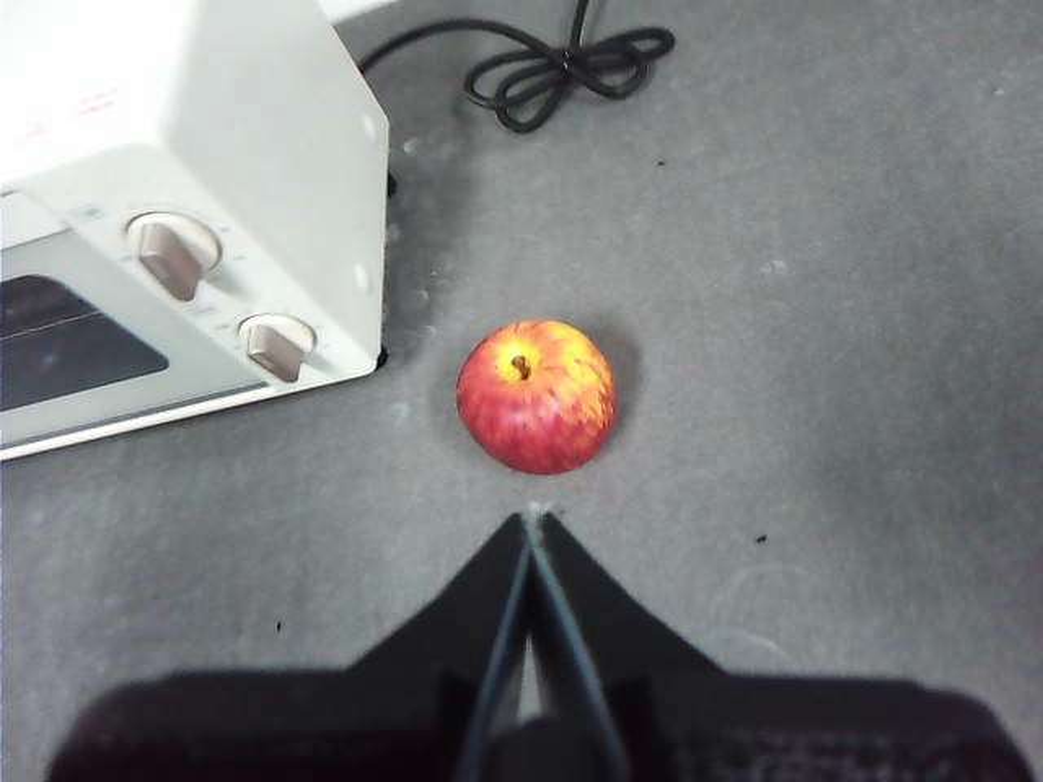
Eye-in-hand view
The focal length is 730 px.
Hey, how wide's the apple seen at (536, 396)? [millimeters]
75 mm
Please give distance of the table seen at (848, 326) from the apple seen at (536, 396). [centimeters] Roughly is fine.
Straight line: 17 cm.
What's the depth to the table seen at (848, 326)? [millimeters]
Roughly 378 mm.
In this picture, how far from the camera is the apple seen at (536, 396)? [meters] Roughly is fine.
0.34 m from the camera.
